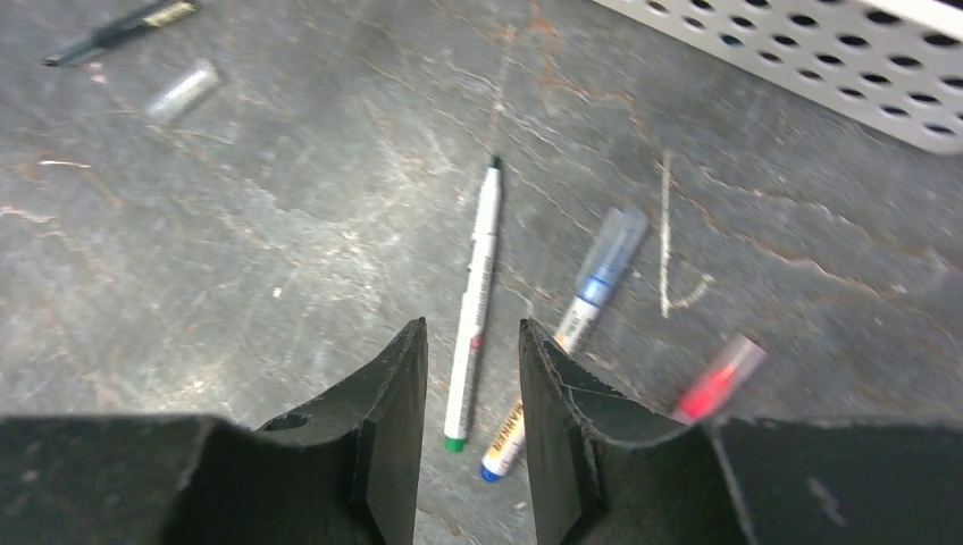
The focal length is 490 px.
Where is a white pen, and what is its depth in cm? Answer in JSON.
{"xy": [490, 199], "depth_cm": 21.7}
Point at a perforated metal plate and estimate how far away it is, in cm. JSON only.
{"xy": [864, 56], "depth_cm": 14.3}
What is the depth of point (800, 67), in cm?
17.0
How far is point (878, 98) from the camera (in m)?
0.163
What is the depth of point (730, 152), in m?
0.200
